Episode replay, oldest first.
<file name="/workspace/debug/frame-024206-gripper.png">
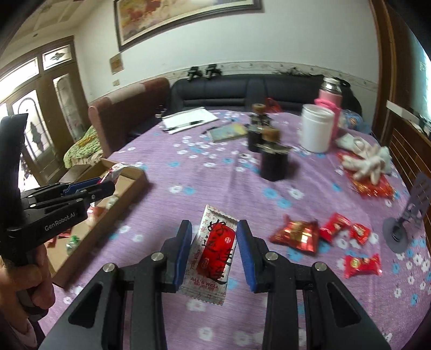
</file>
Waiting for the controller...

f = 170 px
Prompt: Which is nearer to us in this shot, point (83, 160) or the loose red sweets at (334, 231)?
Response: The loose red sweets at (334, 231).

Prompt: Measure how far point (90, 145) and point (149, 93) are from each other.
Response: 108.3 centimetres.

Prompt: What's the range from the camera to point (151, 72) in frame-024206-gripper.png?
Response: 163.9 centimetres.

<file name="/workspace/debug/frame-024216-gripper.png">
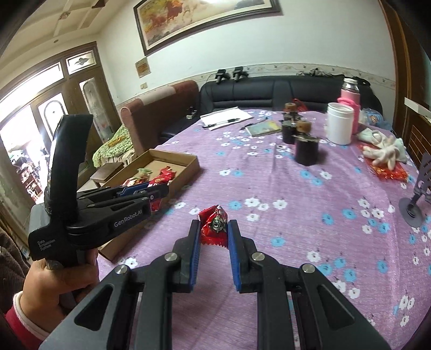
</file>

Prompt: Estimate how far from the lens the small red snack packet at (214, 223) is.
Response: 11.8 centimetres.

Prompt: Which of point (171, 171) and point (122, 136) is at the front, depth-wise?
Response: Point (171, 171).

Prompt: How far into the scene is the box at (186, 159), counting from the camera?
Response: 41.0 centimetres.

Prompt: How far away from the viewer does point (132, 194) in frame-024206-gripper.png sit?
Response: 29.7 centimetres.

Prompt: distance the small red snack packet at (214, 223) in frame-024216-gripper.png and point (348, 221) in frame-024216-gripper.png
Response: 23.7 centimetres.

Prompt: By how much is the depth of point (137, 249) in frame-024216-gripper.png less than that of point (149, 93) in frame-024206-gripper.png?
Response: 117.9 centimetres.

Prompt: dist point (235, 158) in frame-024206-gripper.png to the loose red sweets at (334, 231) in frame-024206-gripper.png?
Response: 25.8 centimetres.

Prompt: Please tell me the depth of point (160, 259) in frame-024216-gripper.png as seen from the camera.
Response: 7.5 centimetres.

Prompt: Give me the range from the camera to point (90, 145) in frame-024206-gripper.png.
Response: 167.8 centimetres.

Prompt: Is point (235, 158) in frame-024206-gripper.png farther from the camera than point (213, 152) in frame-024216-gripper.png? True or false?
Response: False.

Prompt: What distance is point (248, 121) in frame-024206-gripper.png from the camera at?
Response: 52.7 centimetres.

